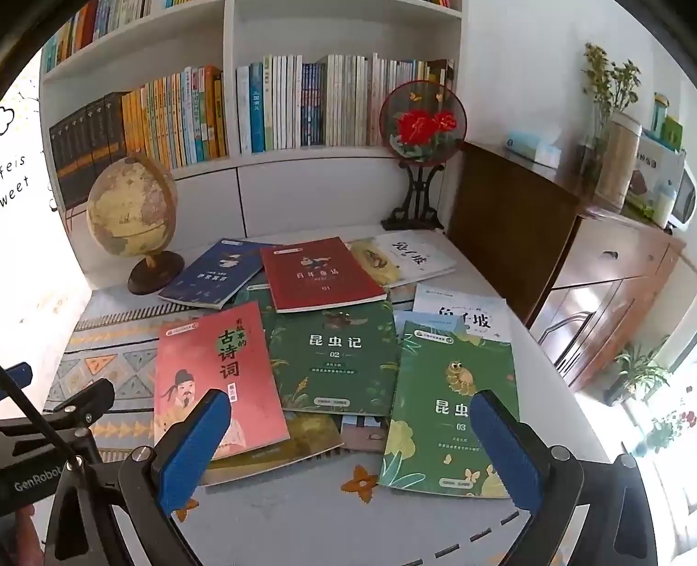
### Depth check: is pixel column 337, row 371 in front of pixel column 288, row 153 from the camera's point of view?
yes

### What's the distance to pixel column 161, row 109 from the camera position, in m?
0.418 m

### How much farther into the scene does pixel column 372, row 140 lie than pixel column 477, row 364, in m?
0.268 m

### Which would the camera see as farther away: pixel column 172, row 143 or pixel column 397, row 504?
pixel column 172, row 143

